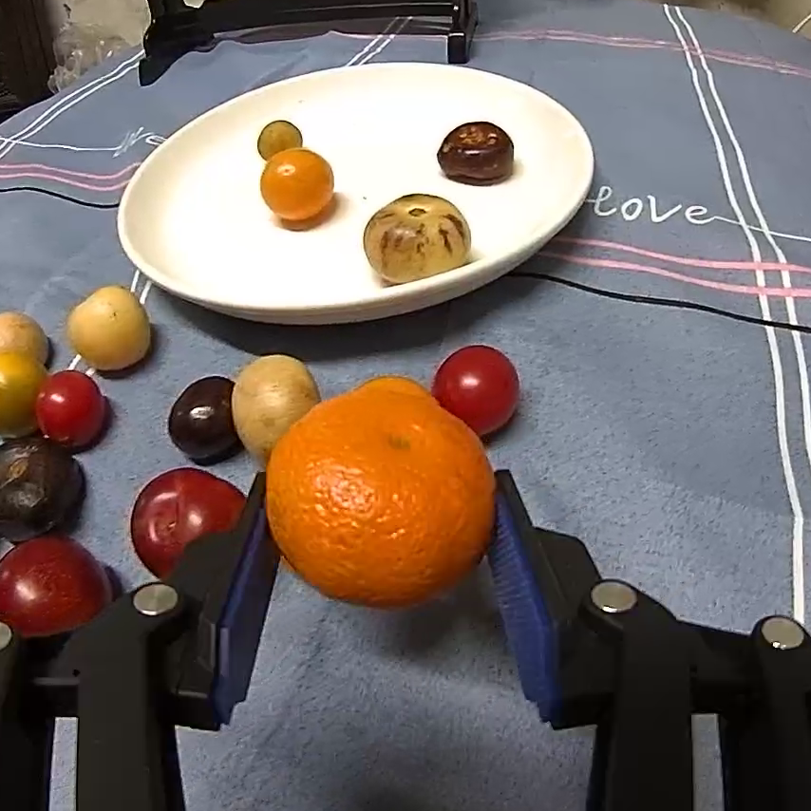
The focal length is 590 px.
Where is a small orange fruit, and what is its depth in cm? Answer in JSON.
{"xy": [382, 489], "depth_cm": 9.8}
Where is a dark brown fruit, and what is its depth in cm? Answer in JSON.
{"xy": [477, 150], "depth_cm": 30.0}
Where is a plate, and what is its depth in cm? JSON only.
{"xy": [197, 227], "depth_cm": 31.3}
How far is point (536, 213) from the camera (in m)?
0.279
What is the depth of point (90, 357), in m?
0.233
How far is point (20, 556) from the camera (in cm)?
14.5
